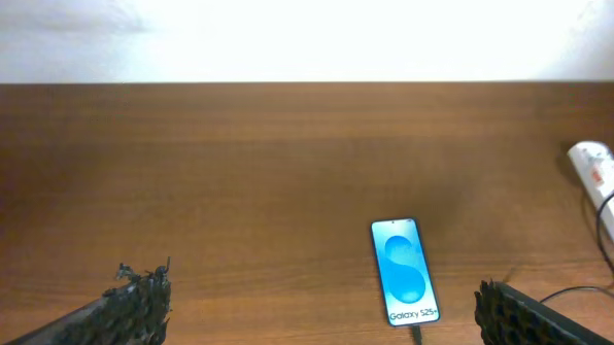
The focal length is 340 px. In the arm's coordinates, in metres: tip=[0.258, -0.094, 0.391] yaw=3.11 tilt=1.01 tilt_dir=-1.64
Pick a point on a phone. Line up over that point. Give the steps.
Phone: pixel (408, 292)
Going straight down, the gripper lands: below the image
Error right in the image ≈ 0.143 m
Error up in the image ≈ 0.096 m
Image right, in the arm's axes = (cos(yaw), sin(yaw)) = (cos(3.11), sin(3.11)) = (-1.000, 0.032)
Image up, in the arm's axes = (-sin(yaw), cos(yaw)) = (-0.032, -1.000)
Move = error right · image right + error up · image up = 0.143 · (-1.000, 0.032) + 0.096 · (-0.032, -1.000) = (-0.146, -0.091) m
Target = tip + move = (0.258, -0.094) + (-0.146, -0.091) = (0.112, -0.185) m
Length of the move = √((-0.146)² + (-0.091)²) = 0.172 m
Lined up before moving (within 0.02 m)? 0.172 ≥ 0.02, so no
